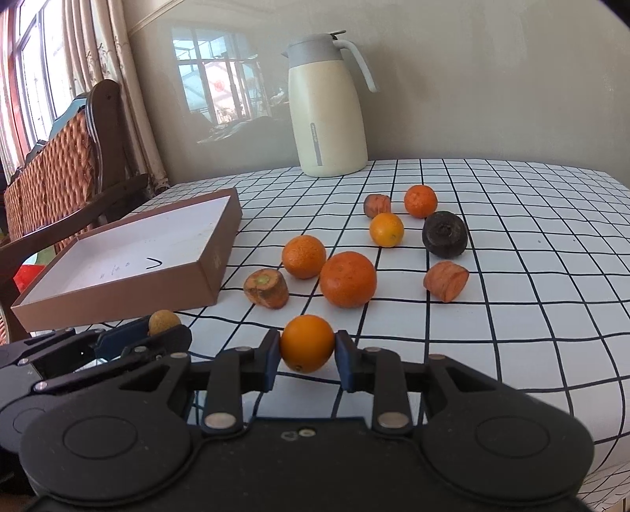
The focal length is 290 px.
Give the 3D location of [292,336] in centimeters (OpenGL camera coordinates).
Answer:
(-0.7, -3.1, -12.7)

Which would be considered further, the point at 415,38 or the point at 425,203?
the point at 415,38

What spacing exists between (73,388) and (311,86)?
513 mm

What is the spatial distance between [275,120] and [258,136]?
6.2cm

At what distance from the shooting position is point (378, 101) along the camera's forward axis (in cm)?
52.8

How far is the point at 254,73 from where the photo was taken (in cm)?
57.2

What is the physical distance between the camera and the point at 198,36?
21.29 inches

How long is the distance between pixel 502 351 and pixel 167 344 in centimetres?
21.1

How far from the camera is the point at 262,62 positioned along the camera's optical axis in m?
0.55

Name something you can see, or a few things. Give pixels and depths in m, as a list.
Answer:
- dark fruit (445,234): 0.237 m
- shallow box (130,252): 0.401 m
- brownish fruit (163,321): 0.178 m
- small orange (307,344): 0.125 m

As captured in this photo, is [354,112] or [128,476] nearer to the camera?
[128,476]

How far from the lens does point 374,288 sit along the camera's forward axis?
0.679 feet

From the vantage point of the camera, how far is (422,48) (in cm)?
43.3

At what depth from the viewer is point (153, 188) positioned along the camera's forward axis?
79.3 cm

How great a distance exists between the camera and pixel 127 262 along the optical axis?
0.37 m

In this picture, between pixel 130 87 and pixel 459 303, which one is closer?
pixel 459 303

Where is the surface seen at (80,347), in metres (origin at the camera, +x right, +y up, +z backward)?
(-0.144, -0.051, -0.140)

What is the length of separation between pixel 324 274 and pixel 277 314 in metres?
0.05
